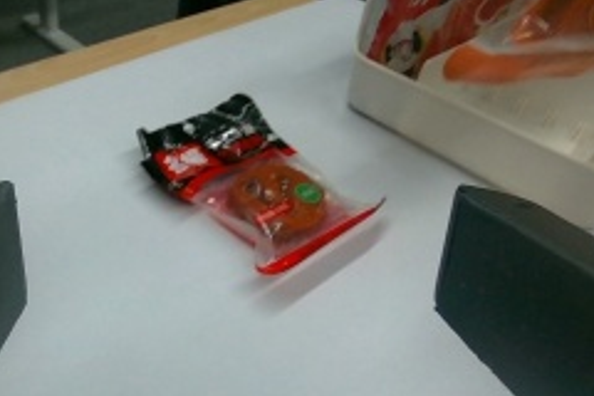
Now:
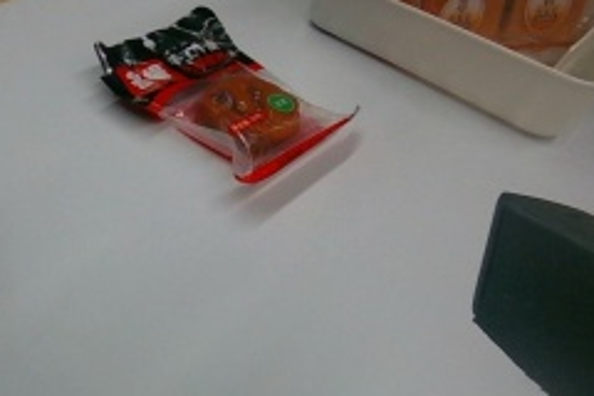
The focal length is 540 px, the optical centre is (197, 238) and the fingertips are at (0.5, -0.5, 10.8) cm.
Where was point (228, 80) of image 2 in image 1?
[260, 168]
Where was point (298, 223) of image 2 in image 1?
[315, 314]
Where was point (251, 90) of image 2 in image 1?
[280, 179]
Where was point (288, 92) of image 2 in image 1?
[316, 181]
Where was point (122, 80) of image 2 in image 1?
[160, 165]
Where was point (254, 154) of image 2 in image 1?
[277, 244]
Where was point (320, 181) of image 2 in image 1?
[341, 272]
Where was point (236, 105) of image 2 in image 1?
[263, 194]
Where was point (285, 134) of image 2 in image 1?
[310, 224]
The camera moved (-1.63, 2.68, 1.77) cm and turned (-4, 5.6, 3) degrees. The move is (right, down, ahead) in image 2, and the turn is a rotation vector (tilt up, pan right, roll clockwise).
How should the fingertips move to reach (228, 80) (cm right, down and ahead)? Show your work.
Same point in image 1: (260, 168)
Lens distortion: small
With the camera's turn undone = (260, 168) rotated by (4, -5.6, -3) degrees = (203, 128)
Parallax in y = 128 - 80 = 48 px
Pixels from centre = 128 - 238 = -110 px
Depth = (focal length * move down - pixels from centre * move ahead) / parallax = (540 * 2.68 - (-110) * 1.77) / 48 = (1447.2 - (-194.7)) / 48 = 1641.9 / 48 = 34.2 cm
Right of the camera = (x - centre x) * depth / focal length = (228 - 197) * 34.2 / 540 = 2.0 cm
Down from the camera = (y - centre y) * depth / focal length = (80 - 238) * 34.2 / 540 = -10.0 cm
Offset = (right, down, depth) - fingertips = (2.0, -10.0, 34.2) - (0.5, -0.5, 10.8) = (1.5, -9.5, 23.4) cm
Between the fingers? no
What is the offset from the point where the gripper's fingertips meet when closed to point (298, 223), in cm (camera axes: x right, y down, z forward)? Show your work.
Same point in image 1: (315, 314)
Lens distortion: small
With the camera's turn undone = (315, 314) rotated by (4, -5.6, -3) degrees = (263, 270)
Parallax in y = 270 - 223 = 47 px
Pixels from centre = 270 - 238 = 32 px
Depth = (focal length * move down - pixels from centre * move ahead) / parallax = (540 * 2.68 - 32 * 1.77) / 47 = (1447.2 - 56.64) / 47 = 1390.56 / 47 = 29.6 cm
Right of the camera = (x - centre x) * depth / focal length = (298 - 197) * 29.6 / 540 = 5.5 cm
Down from the camera = (y - centre y) * depth / focal length = (223 - 238) * 29.6 / 540 = -0.8 cm
Offset = (right, down, depth) - fingertips = (5.5, -0.8, 29.6) - (0.5, -0.5, 10.8) = (5.0, -0.3, 18.8) cm
Between the fingers? no
